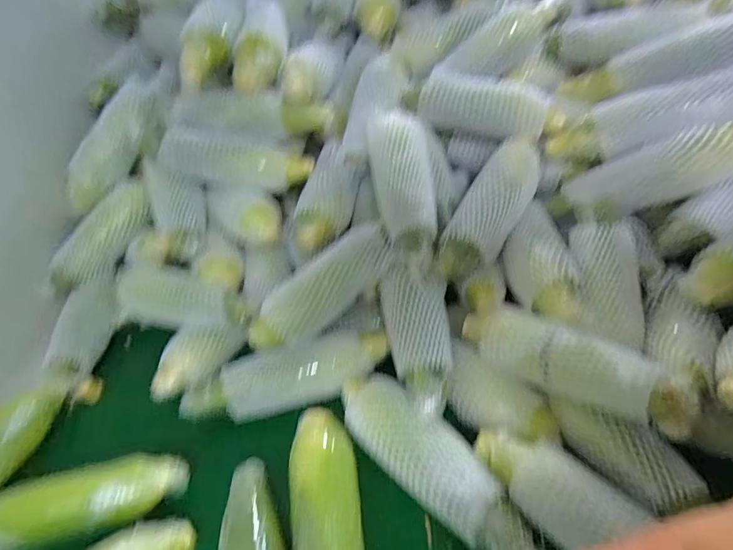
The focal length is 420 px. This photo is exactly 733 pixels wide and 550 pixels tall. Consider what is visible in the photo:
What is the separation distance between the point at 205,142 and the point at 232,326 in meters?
0.28

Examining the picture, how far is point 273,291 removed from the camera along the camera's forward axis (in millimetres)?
541

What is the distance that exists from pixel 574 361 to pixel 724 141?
0.31 m

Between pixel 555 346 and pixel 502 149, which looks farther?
pixel 502 149

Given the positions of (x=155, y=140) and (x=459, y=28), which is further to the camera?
(x=459, y=28)

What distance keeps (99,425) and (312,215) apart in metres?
0.53

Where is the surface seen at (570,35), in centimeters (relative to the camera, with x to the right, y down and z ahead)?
(30.9, -36.3, 64.3)

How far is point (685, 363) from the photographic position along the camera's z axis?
412 millimetres

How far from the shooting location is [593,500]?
37.3 centimetres

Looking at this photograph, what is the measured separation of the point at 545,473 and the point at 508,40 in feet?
1.95

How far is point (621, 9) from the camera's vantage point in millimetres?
648

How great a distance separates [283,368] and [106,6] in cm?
71.9

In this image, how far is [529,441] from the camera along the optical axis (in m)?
0.42

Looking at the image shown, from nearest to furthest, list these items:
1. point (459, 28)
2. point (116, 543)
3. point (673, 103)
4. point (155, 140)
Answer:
point (116, 543) < point (673, 103) < point (155, 140) < point (459, 28)

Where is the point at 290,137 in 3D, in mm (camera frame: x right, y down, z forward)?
(-114, -206, 636)

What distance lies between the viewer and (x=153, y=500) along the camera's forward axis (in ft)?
1.39

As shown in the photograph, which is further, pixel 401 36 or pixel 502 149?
pixel 401 36

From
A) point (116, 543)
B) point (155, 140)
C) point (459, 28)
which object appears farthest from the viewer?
point (459, 28)

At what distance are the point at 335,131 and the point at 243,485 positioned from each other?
49.4 cm

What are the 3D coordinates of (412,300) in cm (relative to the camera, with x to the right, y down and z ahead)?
(5.3, 2.9, 49.0)

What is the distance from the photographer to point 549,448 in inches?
16.41

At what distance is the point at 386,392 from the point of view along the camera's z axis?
468mm

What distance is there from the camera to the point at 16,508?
401 mm
